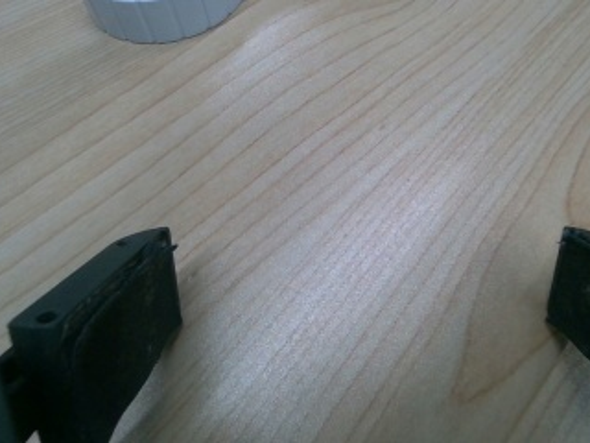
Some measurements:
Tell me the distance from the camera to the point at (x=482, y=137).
11.6 cm
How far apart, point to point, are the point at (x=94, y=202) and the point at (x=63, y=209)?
0.9 cm
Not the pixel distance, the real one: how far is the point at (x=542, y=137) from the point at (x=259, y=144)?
8.5 cm
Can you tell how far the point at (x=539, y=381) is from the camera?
8.6 cm
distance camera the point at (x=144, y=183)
11.6 cm
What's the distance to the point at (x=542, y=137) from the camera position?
11.5 cm
